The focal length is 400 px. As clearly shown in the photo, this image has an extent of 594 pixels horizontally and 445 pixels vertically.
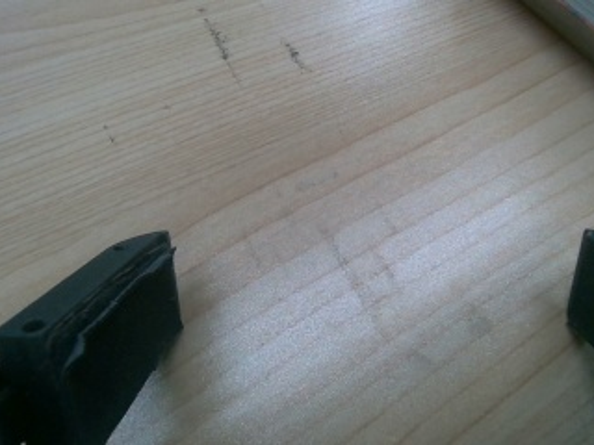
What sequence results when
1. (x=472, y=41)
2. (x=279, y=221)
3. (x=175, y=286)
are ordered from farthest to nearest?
(x=472, y=41) → (x=279, y=221) → (x=175, y=286)

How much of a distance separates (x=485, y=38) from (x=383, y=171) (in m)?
0.067

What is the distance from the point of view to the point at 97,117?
0.132 meters

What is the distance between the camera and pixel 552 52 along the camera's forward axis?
0.129m

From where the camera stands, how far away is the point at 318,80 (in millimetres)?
131

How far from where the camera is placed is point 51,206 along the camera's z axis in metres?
0.119

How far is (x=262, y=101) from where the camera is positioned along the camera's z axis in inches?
5.10

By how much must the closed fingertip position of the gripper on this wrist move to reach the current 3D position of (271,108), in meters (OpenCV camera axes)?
(-0.027, -0.043, 0.016)

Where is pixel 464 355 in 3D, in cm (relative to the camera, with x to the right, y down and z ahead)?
(3.9, 3.1, 9.1)

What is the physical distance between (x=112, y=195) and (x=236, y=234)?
39 mm

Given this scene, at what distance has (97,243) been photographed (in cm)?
11.2

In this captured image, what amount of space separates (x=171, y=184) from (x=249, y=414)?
0.066 metres

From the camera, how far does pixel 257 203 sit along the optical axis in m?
0.113

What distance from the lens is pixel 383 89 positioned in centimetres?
12.8

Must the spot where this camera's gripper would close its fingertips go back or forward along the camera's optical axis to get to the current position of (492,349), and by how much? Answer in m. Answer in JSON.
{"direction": "back", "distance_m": 0.022}

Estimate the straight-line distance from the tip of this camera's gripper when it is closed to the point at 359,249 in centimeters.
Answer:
0.8

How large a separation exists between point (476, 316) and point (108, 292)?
0.079 metres

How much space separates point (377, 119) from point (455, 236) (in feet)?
0.144

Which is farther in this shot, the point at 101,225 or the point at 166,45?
the point at 166,45

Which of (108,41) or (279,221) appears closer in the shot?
(279,221)

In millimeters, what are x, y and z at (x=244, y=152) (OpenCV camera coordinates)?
(-15, -21, 121)

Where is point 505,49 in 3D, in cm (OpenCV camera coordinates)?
(7.1, -5.9, 13.1)

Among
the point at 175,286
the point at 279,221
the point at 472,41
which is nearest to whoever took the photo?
the point at 175,286

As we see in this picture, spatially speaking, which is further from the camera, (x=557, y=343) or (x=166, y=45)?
(x=166, y=45)

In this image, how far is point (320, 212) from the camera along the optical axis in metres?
0.110

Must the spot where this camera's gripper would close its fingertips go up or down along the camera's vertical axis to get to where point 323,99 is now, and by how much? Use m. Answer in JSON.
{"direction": "up", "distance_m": 0.047}

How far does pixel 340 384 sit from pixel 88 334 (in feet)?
0.177
